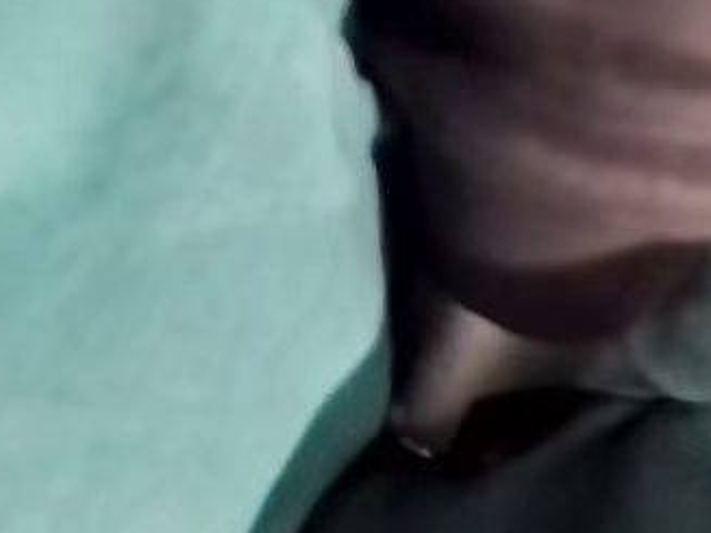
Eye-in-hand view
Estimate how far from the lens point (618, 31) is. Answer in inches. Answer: Estimated at 2.8 inches.
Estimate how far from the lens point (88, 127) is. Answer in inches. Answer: Estimated at 2.4 inches.
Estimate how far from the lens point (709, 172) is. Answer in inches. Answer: Estimated at 3.1 inches.
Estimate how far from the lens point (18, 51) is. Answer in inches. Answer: Estimated at 2.5 inches.
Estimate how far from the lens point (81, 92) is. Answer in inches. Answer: Estimated at 2.4 inches.
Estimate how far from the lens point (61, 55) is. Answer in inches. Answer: Estimated at 2.5 inches.
